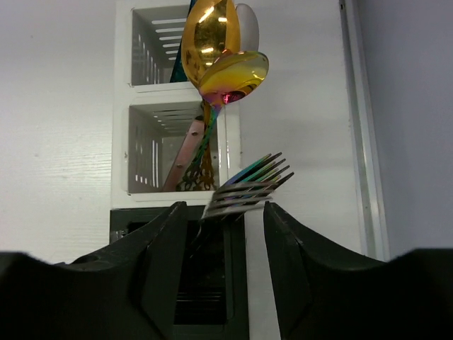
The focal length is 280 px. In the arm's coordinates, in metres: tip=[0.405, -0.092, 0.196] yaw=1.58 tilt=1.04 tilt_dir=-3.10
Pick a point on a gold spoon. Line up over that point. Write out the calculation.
Gold spoon: pixel (219, 50)
Going straight down, the gripper lands at: (226, 209)
Offset right in the image ~ -0.005 m
Offset up in the image ~ 0.112 m
Image right, in the arm's axes = (cos(yaw), sin(yaw)) = (cos(1.58), sin(1.58)) = (-0.009, 1.000)
Image up, in the arm's axes = (-sin(yaw), cos(yaw)) = (-1.000, -0.009)
Move = offset right * image right + offset up * image up = -0.005 * (-0.009, 1.000) + 0.112 * (-1.000, -0.009) = (-0.112, -0.006) m
New position = tip + move = (0.405, -0.092) + (-0.112, -0.006) = (0.293, -0.098) m
Distance to move = sqrt((-0.112)**2 + (-0.006)**2) = 0.112 m
Lined up to begin with (within 0.02 m)? 0.112 >= 0.02, so no
